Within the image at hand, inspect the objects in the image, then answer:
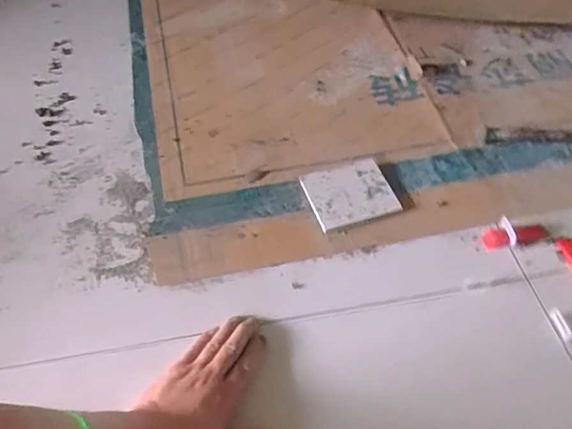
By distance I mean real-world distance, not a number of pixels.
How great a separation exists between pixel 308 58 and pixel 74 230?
494 mm

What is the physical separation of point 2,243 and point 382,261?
489 millimetres

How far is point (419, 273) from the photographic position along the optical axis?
0.632m

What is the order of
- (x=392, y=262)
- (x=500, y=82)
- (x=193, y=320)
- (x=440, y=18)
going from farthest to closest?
(x=440, y=18)
(x=500, y=82)
(x=392, y=262)
(x=193, y=320)

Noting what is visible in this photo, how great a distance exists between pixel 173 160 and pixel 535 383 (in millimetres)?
545

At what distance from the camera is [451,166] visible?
0.757 metres

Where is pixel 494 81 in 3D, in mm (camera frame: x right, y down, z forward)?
(353, -226, 861)

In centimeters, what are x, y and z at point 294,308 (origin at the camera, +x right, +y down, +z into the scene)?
(1.0, 11.0, 59.9)

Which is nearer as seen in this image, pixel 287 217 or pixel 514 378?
pixel 514 378

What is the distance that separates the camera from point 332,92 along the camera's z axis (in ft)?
2.796

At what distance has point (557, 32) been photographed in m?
0.952

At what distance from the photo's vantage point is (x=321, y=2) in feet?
3.469

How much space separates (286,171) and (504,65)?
0.464 metres

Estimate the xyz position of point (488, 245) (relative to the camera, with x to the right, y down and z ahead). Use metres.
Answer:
(0.263, 0.040, 0.662)

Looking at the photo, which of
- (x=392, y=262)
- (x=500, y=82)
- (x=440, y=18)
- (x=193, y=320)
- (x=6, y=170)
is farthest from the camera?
(x=440, y=18)

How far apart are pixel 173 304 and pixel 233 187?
197mm

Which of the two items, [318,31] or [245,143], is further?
[318,31]

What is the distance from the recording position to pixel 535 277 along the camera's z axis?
632 millimetres

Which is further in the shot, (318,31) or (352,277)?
(318,31)

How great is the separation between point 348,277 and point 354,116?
0.297m

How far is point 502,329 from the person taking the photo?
1.894 feet

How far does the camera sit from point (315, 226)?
672 millimetres

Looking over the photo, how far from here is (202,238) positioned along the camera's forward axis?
654mm
